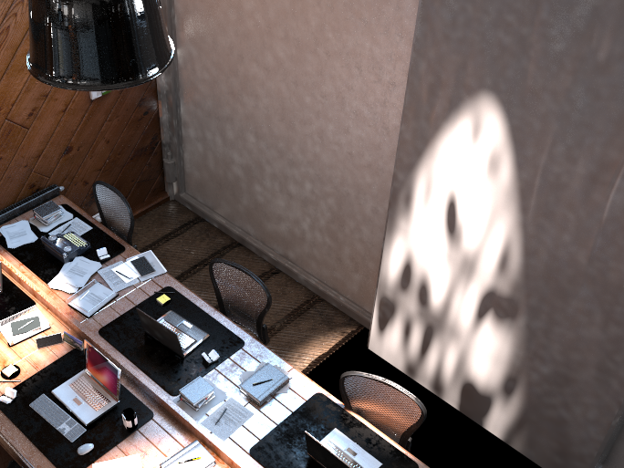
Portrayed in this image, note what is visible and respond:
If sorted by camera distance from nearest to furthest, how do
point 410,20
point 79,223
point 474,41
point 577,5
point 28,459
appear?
point 577,5
point 474,41
point 28,459
point 410,20
point 79,223

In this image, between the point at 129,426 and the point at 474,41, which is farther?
the point at 129,426

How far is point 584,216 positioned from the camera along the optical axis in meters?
4.59

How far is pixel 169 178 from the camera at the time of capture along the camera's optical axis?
25.8 ft

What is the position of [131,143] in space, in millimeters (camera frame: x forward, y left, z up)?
(7415, 1663, 833)

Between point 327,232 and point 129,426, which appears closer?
point 129,426

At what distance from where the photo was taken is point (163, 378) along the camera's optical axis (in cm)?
542

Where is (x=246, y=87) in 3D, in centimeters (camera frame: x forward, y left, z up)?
(661, 53, 120)

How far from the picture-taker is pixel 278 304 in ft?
23.2

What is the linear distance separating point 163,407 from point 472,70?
2.83 meters

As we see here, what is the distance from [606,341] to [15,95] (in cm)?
459

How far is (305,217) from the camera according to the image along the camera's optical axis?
6881mm

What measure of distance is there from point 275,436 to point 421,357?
152 cm

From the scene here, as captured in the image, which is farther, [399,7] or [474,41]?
[399,7]

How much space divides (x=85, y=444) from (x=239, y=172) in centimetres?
306

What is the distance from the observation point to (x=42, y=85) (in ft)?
20.9

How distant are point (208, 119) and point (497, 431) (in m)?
3.57

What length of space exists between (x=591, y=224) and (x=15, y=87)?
14.1 ft

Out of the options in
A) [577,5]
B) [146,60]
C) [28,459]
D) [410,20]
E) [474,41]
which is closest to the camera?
[146,60]

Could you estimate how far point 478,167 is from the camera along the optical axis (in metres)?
4.94

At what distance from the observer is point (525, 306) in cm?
519

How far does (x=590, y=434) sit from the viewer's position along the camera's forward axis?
17.5 feet

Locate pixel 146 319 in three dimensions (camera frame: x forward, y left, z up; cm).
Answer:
(553, 115, -59)
